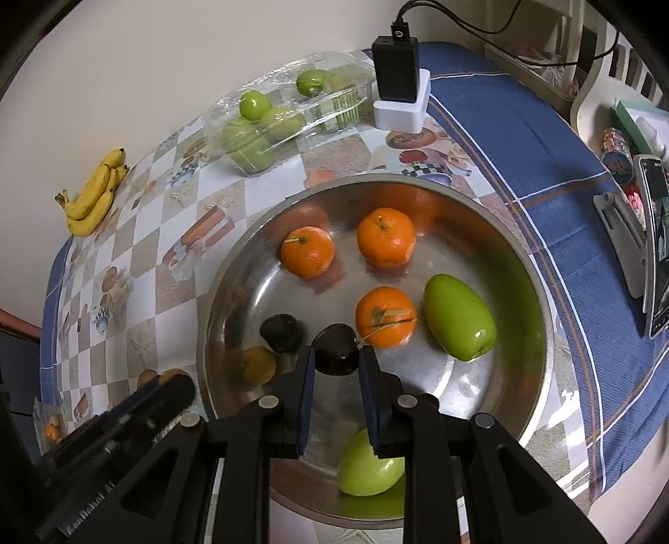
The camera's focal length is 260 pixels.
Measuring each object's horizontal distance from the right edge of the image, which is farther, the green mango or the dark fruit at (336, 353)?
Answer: The dark fruit
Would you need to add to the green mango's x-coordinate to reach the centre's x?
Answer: No
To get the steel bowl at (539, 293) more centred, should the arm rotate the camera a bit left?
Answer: No
